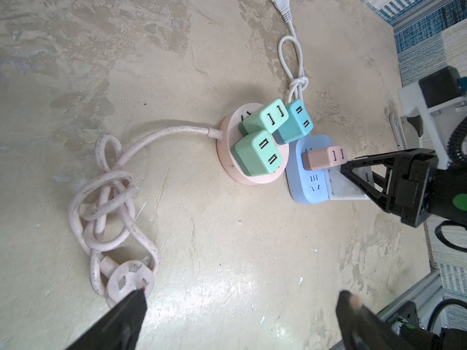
According to the wrist camera, the plug at (x=256, y=152) sits relative to the claw's center line at 0.007 meters up.
The side of the gripper that the pink charger is on is the right.
Relative to the camera, the pink charger sits at a depth of 0.276 meters.
Counting only the direction the gripper points, the plug at (x=256, y=152) is ahead of the jaw tips by 0.124 meters.
Lining my fingers up with the plug at (x=256, y=152) takes a sideways move of 0.017 meters right.
